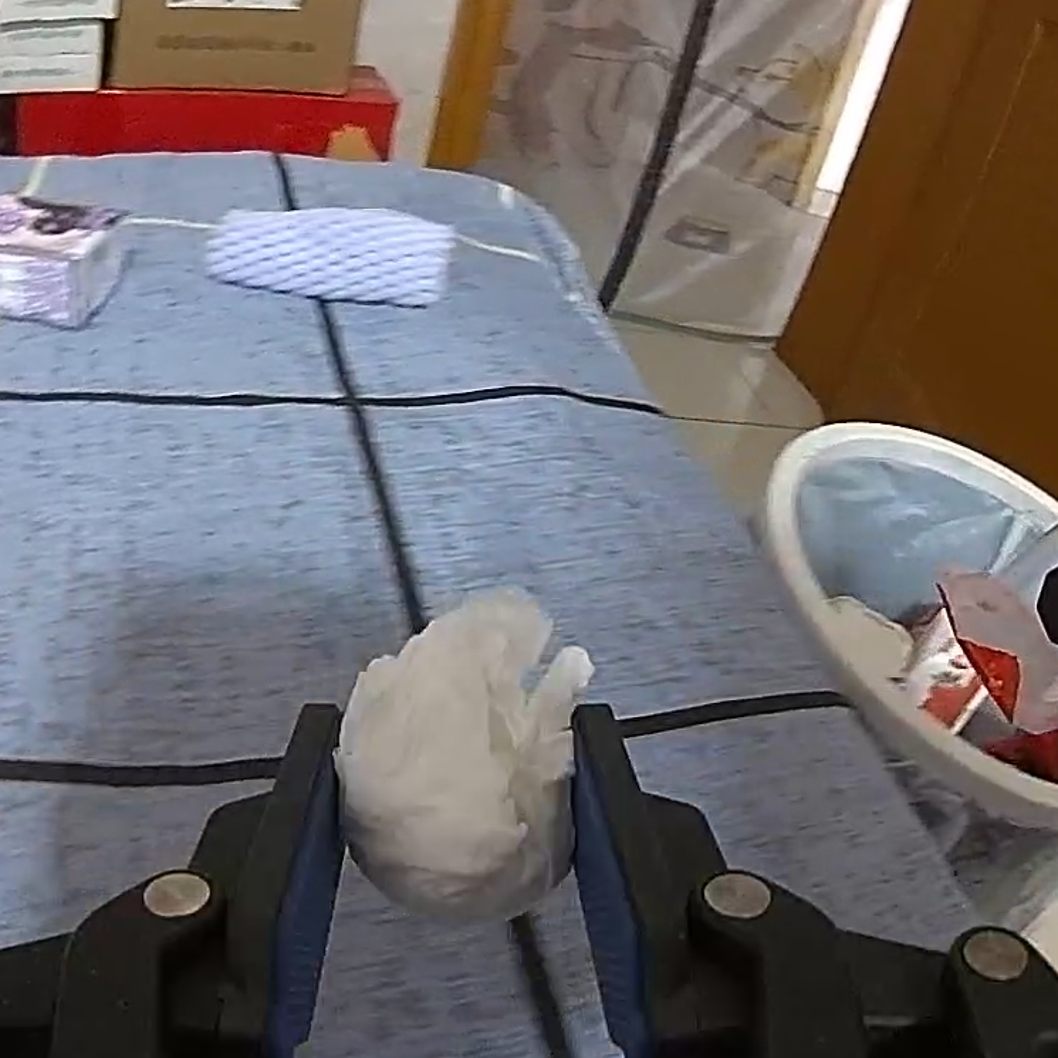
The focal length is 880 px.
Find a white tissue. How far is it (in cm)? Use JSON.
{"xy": [452, 760], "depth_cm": 10.5}
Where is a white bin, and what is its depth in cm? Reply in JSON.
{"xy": [869, 510], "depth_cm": 43.7}
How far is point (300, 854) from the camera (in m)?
0.087
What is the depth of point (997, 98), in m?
1.021
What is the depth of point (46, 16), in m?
0.667
